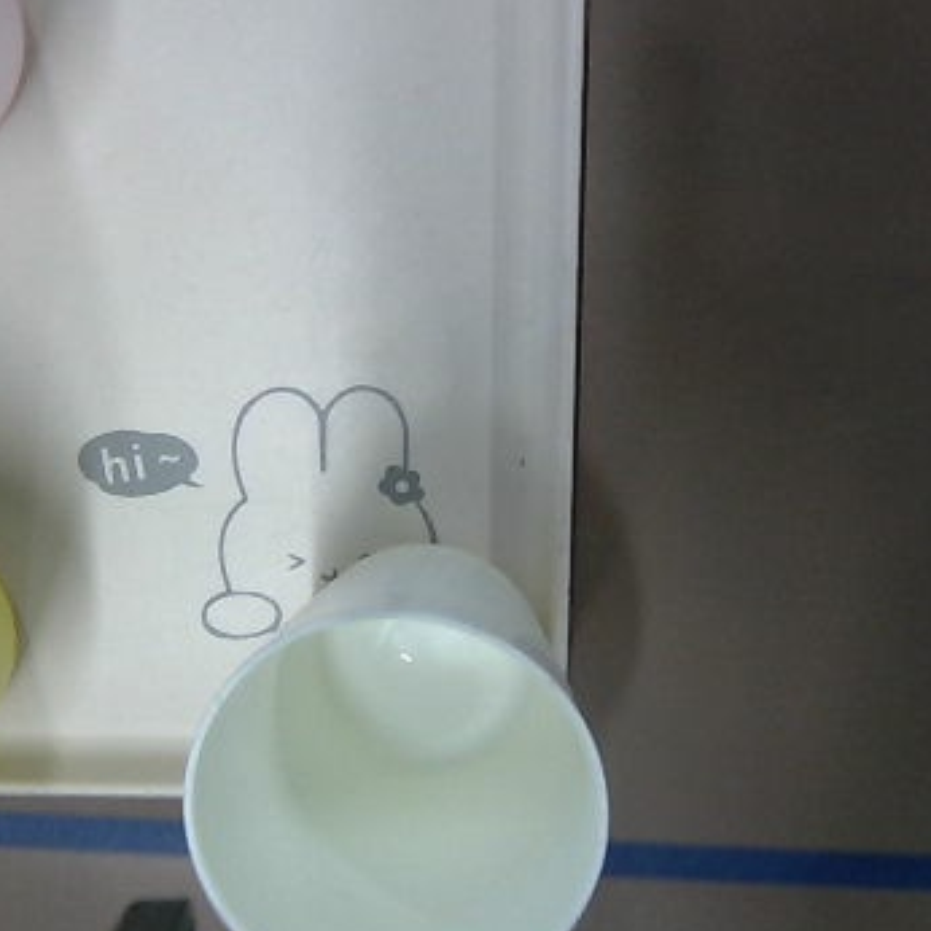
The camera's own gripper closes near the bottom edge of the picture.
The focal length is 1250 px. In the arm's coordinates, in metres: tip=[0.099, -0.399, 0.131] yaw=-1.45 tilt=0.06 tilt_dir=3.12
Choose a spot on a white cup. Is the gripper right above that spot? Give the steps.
White cup: at (396, 805)
Where the gripper would land: (563, 719)
Offset right in the picture ≈ -0.037 m
Offset up in the picture ≈ -0.042 m
Picture right, in the arm's axes = (cos(yaw), sin(yaw)) = (cos(-1.45), sin(-1.45)) = (0.121, -0.993)
Picture up, in the arm's axes = (-sin(yaw), cos(yaw)) = (0.993, 0.121)
Move = offset right * picture right + offset up * picture up = -0.037 * (0.121, -0.993) + (-0.042) * (0.993, 0.121) = (-0.046, 0.032) m
New position = tip + move = (0.099, -0.399) + (-0.046, 0.032) = (0.053, -0.367) m
Length of the move = sqrt((-0.046)^2 + 0.032^2) = 0.056 m
Lined up (within 0.02 m)? 0.056 >= 0.02, so no
